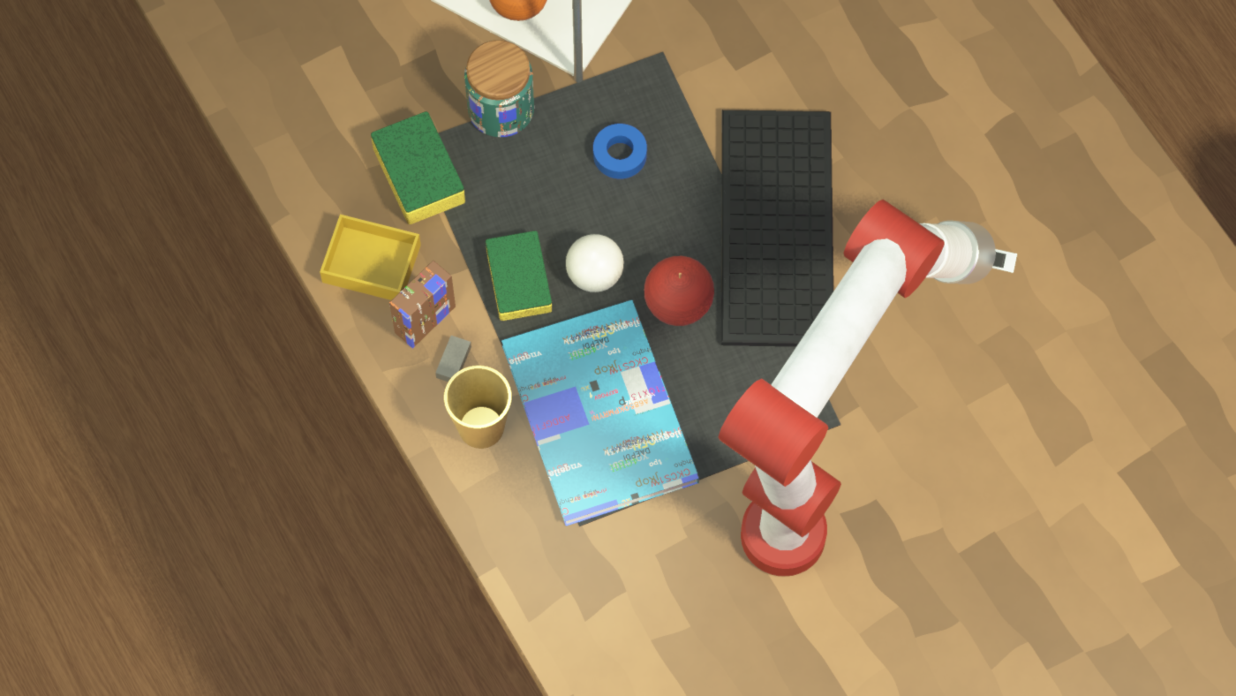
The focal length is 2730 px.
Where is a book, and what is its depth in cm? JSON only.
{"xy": [599, 412], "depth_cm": 309.1}
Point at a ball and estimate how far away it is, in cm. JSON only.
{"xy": [594, 262], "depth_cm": 311.2}
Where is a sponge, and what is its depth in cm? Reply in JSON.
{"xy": [518, 276], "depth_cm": 314.6}
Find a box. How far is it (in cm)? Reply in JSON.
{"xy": [423, 304], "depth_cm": 307.0}
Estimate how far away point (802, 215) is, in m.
3.191
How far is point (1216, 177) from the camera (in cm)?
410.1
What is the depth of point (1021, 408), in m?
3.114
